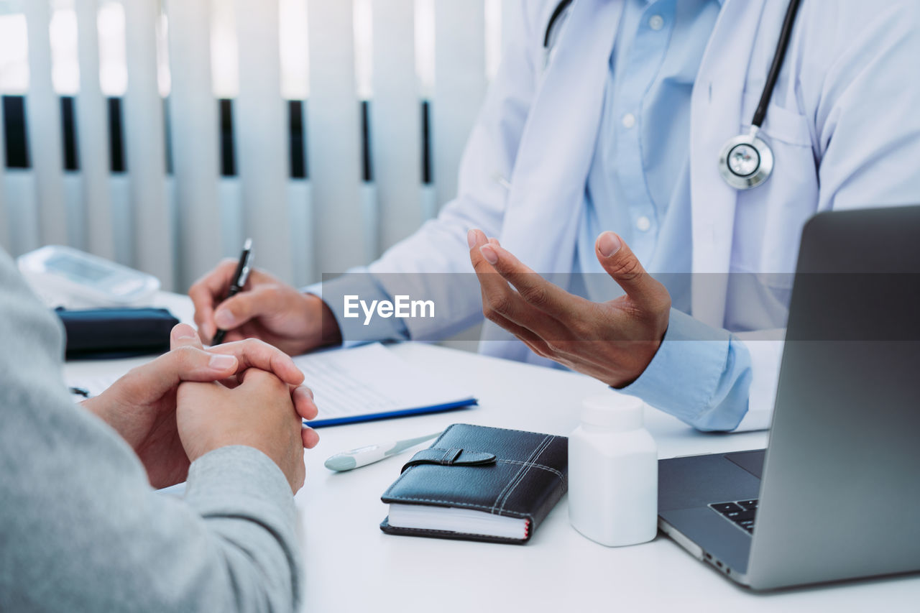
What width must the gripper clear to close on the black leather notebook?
0.085 m
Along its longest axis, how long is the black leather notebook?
0.128 m
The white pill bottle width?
0.059 m
